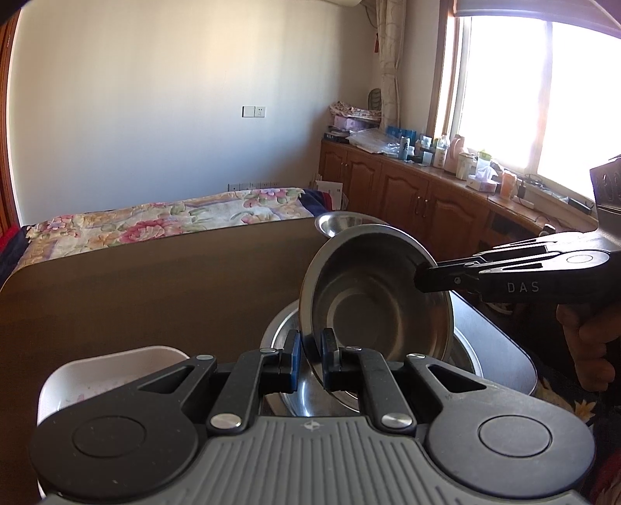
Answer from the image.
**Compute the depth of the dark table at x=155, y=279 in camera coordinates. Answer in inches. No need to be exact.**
~13 in

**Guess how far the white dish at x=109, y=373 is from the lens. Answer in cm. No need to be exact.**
~18 cm

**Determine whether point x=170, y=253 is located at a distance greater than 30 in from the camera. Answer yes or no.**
no

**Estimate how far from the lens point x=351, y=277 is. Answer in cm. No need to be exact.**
~21 cm

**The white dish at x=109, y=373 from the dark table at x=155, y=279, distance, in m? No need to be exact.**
~0.17 m

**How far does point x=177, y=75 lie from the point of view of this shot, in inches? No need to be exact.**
~56 in

